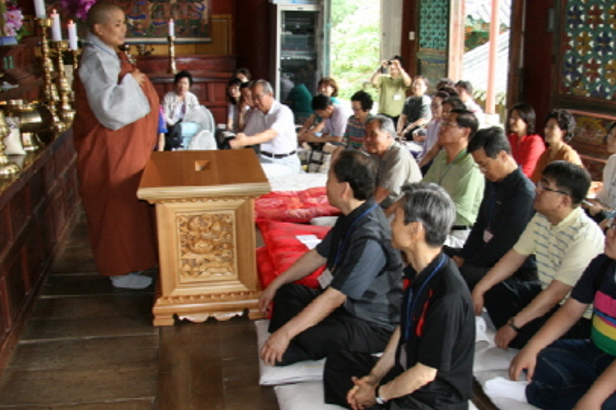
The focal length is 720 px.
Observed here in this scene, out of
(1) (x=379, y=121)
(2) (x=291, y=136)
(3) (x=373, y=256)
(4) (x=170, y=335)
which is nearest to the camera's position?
(3) (x=373, y=256)

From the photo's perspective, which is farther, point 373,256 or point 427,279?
point 373,256

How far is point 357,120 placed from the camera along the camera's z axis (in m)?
5.68

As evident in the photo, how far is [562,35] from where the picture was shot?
561 centimetres

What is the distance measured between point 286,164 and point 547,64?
2357 mm

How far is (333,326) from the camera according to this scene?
2.64 meters

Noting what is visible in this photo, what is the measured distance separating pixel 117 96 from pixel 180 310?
103 centimetres

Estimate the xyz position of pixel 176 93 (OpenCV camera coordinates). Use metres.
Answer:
(-1.24, -1.06, 6.90)

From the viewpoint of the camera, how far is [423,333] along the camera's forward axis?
2.00 metres

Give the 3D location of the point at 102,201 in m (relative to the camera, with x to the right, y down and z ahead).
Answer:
(-0.99, -0.01, 3.53)

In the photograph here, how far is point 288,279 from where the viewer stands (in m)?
2.95

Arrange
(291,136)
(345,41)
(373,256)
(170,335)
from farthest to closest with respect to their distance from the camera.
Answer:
(345,41) > (291,136) > (170,335) > (373,256)

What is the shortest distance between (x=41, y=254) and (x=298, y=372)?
167cm

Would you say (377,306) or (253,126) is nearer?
(377,306)

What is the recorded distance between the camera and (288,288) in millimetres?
2883

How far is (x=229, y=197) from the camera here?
10.2 feet

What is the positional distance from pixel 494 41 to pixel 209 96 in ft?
12.6

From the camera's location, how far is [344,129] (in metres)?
6.45

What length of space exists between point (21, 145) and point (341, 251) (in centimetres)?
176

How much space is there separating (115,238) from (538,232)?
1.99 m

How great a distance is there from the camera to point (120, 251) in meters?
3.58

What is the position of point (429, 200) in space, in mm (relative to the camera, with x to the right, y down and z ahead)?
(342, -13, 2013)

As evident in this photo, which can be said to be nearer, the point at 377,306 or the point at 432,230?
the point at 432,230
